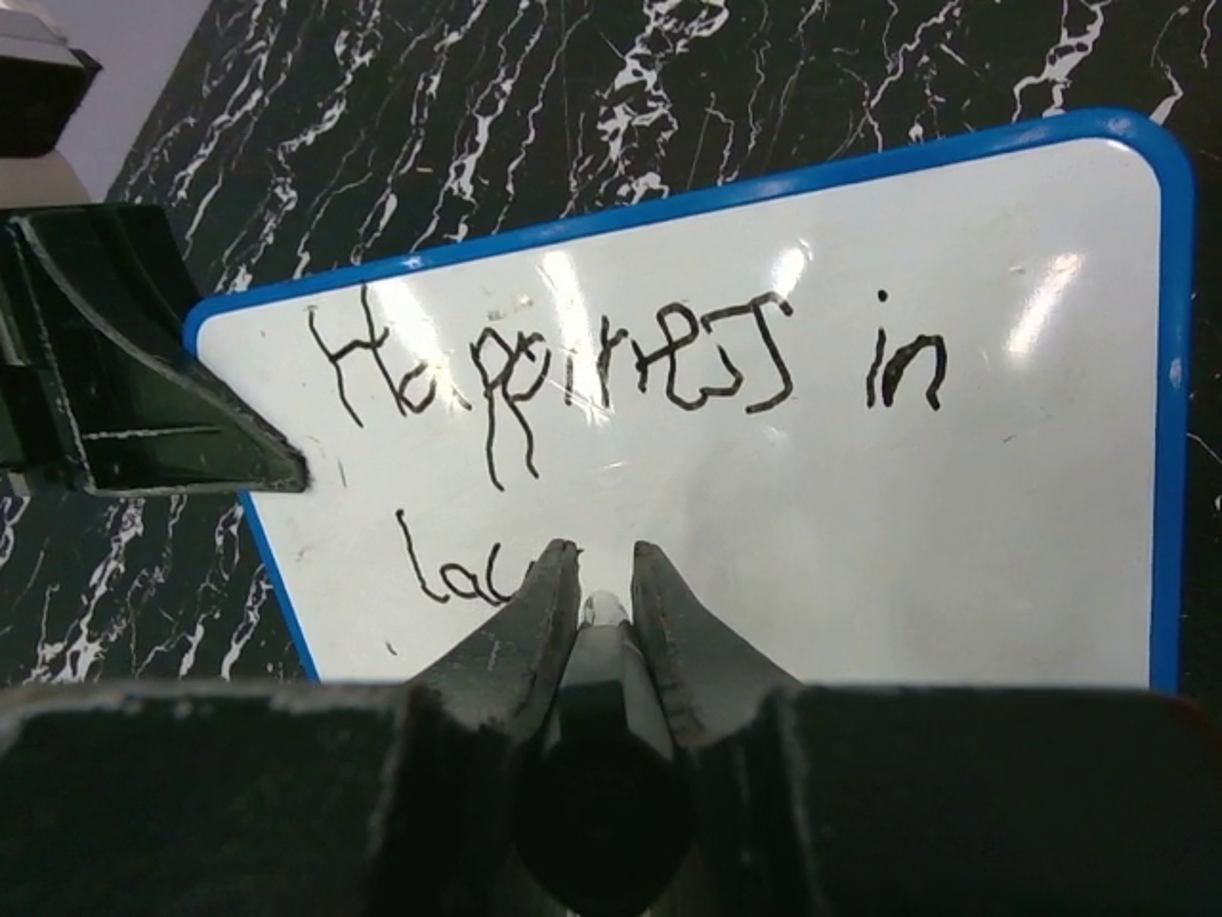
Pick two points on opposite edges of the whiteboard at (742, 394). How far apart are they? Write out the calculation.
Actual size ≈ 28.3 cm
Opposite edges: (235, 389), (1183, 400)
Apparent size = √((1183 − 235)² + (400 − 389)²) = 948 px
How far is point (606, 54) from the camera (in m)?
0.448
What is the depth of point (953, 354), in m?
0.181
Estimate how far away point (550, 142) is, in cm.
44.3
